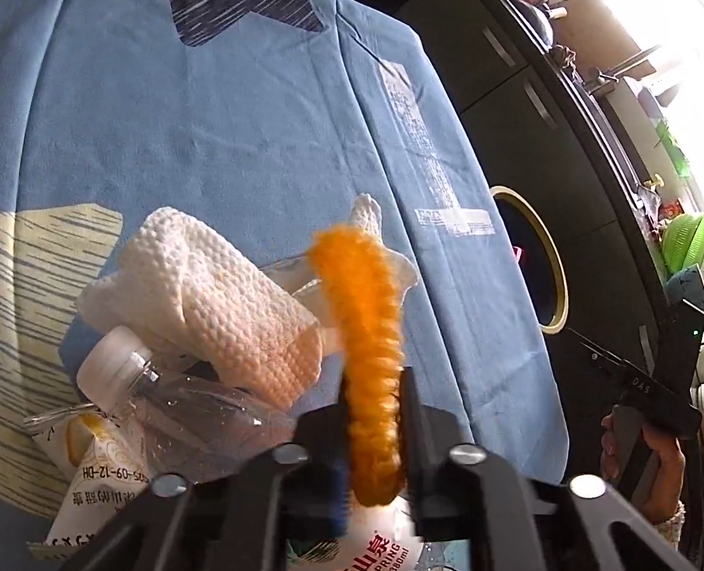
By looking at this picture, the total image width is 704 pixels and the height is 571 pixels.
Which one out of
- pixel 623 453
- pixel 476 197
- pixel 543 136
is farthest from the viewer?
pixel 543 136

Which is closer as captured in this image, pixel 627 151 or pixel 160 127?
pixel 160 127

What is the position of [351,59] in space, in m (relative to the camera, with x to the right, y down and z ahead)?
(-0.003, -0.218, 0.331)

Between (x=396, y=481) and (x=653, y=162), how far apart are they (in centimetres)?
136.2

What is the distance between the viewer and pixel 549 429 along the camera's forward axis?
333 millimetres

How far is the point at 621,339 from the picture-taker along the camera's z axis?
71.0 cm

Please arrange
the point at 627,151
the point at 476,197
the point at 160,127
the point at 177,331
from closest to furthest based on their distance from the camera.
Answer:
the point at 177,331
the point at 160,127
the point at 476,197
the point at 627,151

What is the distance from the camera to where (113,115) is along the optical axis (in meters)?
0.182

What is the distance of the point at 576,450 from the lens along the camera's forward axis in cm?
84.3

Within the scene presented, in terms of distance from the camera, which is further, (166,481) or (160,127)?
(160,127)

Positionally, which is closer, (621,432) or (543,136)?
(621,432)

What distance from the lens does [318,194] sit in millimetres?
256

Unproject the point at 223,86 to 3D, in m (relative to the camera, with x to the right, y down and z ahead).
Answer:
(-0.091, -0.138, 0.237)

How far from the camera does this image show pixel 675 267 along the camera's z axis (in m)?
0.719

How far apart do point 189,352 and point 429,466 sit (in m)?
0.110

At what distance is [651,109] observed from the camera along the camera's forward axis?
0.922m

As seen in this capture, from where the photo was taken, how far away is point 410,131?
0.354m

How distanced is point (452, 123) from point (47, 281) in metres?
0.402

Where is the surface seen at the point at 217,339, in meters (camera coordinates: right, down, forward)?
(-0.051, 0.020, 0.142)

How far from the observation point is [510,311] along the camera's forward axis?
1.155ft

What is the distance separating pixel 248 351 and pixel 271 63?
0.239 metres

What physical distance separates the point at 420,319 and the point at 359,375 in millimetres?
182

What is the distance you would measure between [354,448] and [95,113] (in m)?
0.222
